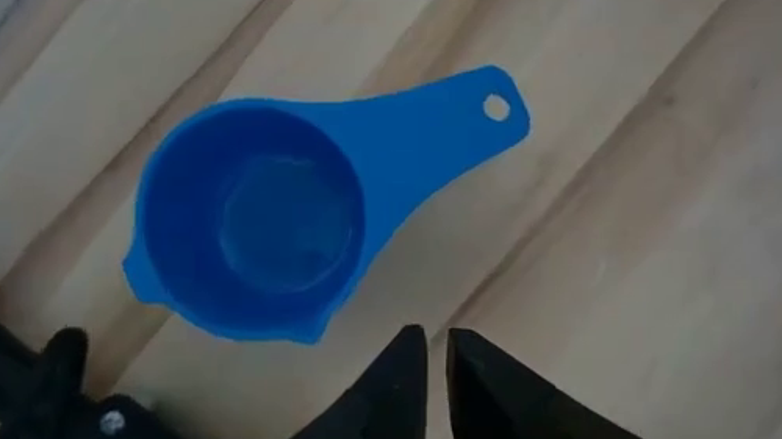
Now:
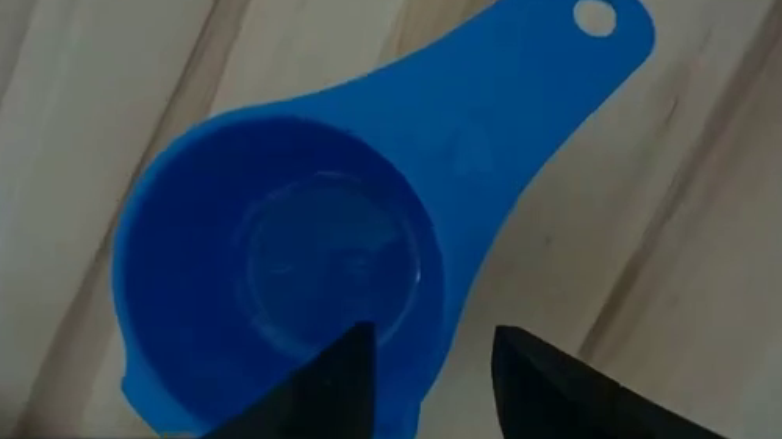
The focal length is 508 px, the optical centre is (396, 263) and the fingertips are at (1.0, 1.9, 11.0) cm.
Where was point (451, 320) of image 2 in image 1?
[361, 270]
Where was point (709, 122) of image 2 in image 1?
[562, 193]
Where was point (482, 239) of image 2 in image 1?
[391, 227]
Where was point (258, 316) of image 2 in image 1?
[225, 244]
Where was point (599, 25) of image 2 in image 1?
[497, 113]
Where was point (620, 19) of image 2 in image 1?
[510, 113]
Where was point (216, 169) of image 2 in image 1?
[227, 134]
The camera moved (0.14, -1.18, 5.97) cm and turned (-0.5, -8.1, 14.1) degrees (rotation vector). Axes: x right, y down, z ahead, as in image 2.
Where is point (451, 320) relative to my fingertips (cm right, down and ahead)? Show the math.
In image 1: (361, 270)
Lens distortion: small
Corrected for the turn = (361, 270) rotated by (0.5, 8.1, -14.1) degrees = (434, 265)
Shift in y = 265 - 320 = -55 px
Pixels from centre = 265 - 263 = 2 px
Depth = (focal length · move down - pixels from centre · move ahead) / shift = (508 · (-1.18) - 2 · 5.97) / (-55) = (-599.44 - 11.94) / (-55) = -611.38 / (-55) = 11.1 cm
Right of the camera = (x - centre x) · depth / focal length = (451 - 396) · 11.1 / 508 = 1.2 cm
Down from the camera = (y - centre y) · depth / focal length = (320 - 263) · 11.1 / 508 = 1.2 cm
Offset = (right, down, depth) - fingertips = (1.2, 1.2, 11.1) - (1.0, 1.9, 11.0) = (0.2, -0.7, 0.1) cm
Between the fingers? yes
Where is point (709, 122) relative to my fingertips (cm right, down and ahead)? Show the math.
In image 1: (562, 193)
Lens distortion: small
Corrected for the turn = (562, 193) rotated by (0.5, 8.1, -14.1) degrees = (621, 135)
Shift in x = 621 - 709 = -88 px
Pixels from centre = 621 - 396 = 225 px
Depth = (focal length · move right - pixels from centre · move ahead) / shift = (508 · 0.14 - 225 · 5.97) / (-88) = (71.12 - 1343.25) / (-88) = -1272.13 / (-88) = 14.5 cm
Right of the camera = (x - centre x) · depth / focal length = (709 - 396) · 14.5 / 508 = 8.9 cm
Down from the camera = (y - centre y) · depth / focal length = (122 - 263) · 14.5 / 508 = -4.0 cm
Offset = (right, down, depth) - fingertips = (8.9, -4.0, 14.5) - (1.0, 1.9, 11.0) = (7.9, -5.9, 3.5) cm
Between the fingers? no
